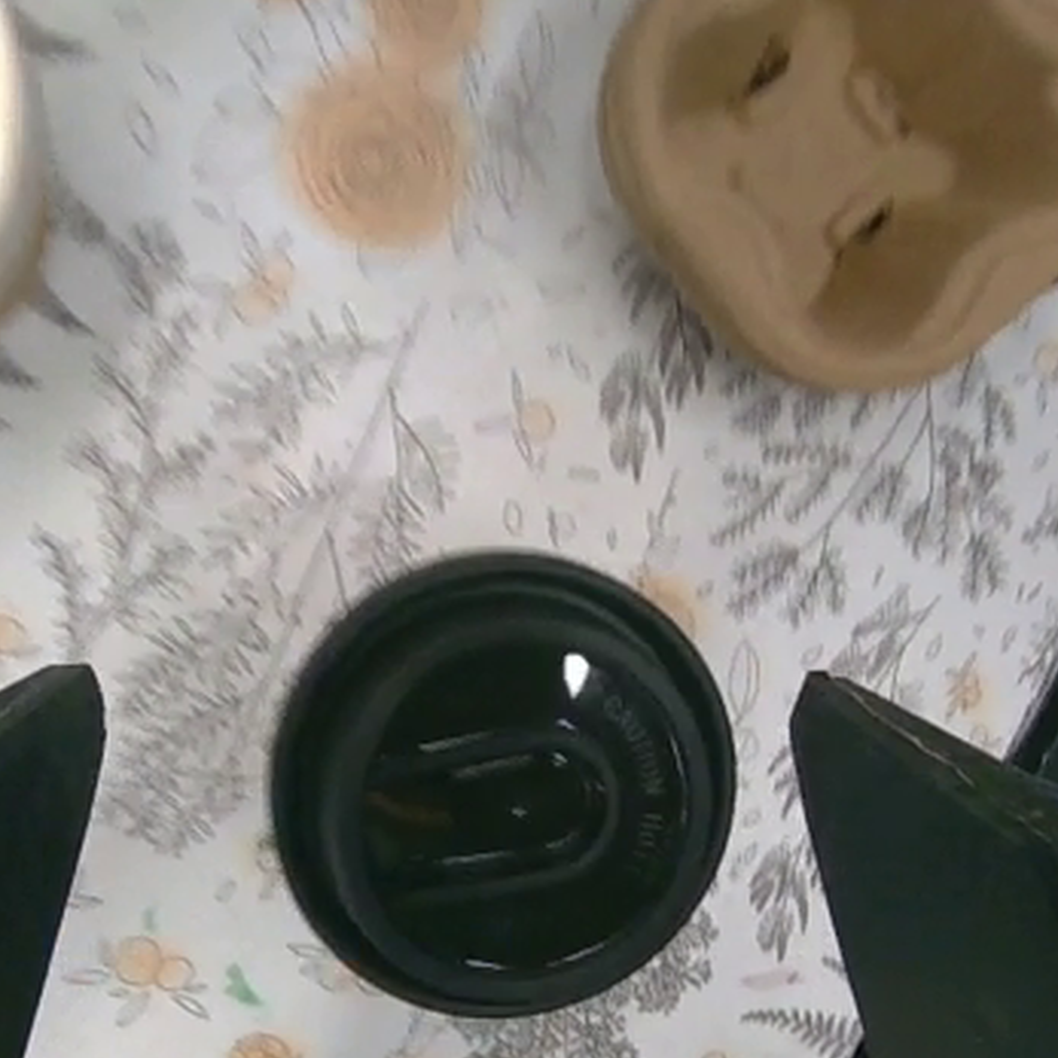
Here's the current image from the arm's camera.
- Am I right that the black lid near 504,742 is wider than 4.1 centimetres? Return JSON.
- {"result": true}
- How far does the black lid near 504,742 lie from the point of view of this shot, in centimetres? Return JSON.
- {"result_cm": 21.0}
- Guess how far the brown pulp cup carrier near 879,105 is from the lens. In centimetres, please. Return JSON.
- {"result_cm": 29.3}
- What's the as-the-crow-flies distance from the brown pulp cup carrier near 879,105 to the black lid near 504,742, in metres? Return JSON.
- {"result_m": 0.192}
